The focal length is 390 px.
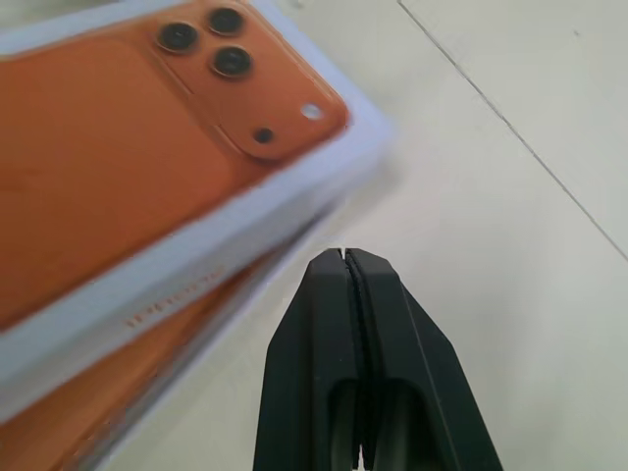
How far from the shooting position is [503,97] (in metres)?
0.220

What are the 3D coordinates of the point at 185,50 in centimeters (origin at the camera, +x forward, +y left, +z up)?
(14.0, 4.5, 6.7)

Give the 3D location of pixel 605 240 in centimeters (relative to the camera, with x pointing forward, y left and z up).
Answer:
(21.3, -16.6, -0.3)

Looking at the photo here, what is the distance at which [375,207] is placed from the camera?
6.87 inches

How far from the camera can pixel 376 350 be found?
6.3 centimetres

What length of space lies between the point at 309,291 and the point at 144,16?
0.427 ft

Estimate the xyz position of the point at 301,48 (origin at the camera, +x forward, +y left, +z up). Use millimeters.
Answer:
(153, 3, 74)

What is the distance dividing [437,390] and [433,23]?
223 mm

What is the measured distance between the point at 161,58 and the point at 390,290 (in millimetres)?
119

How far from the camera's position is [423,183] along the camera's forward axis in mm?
187

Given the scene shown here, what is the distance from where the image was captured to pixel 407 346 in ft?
0.207

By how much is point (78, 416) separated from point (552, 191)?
0.788ft

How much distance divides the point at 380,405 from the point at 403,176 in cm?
14.0

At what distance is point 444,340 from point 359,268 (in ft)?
0.071

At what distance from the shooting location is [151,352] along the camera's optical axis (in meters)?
0.130

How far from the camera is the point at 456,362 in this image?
0.064 meters

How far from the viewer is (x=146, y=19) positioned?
5.59 inches

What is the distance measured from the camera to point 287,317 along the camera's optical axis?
7.2 cm
